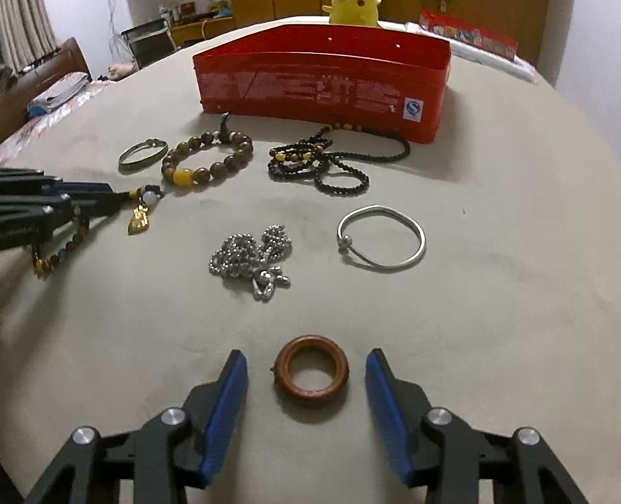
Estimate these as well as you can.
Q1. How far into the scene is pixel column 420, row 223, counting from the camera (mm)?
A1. 174 millimetres

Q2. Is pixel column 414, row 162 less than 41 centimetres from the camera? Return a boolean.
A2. true

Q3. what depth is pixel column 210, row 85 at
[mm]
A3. 275 millimetres

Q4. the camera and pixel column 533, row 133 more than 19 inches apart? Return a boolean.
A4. false

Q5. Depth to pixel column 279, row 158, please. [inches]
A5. 8.0 inches

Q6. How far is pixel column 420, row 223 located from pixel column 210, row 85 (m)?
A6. 0.247 metres

